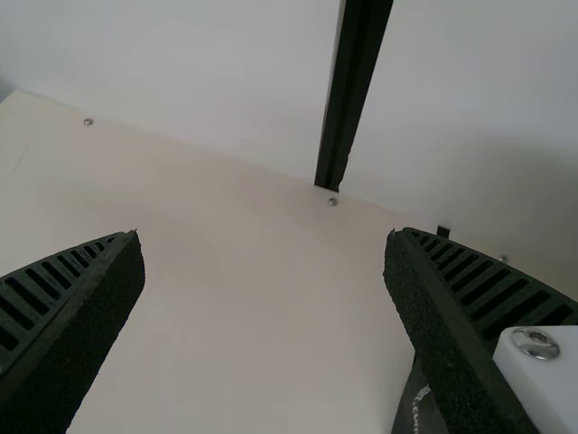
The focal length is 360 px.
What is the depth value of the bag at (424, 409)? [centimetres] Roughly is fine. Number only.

41

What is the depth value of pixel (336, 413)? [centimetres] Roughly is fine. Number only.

41

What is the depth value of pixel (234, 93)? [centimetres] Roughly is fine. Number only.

45

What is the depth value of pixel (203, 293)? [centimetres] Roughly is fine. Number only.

47

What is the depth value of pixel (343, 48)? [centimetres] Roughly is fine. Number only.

34

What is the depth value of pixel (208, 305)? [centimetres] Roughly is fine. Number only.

46

